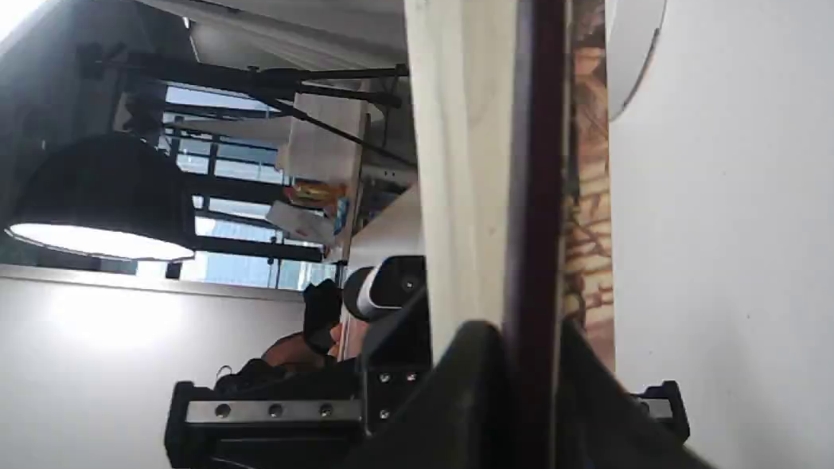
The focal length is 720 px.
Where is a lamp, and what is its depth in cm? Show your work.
Pixel: (104, 207)
Opposite edges: (98, 256), (111, 134)
Span in the image = √((111 − 98)² + (256 − 134)²) = 123 px
Physical span ≈ 56.1 cm
Depth = focal length × physical span / span in the image = 720 × 56.1 / 123 = 328.4 cm
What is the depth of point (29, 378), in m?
3.232
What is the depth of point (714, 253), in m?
0.358
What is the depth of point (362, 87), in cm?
252.1
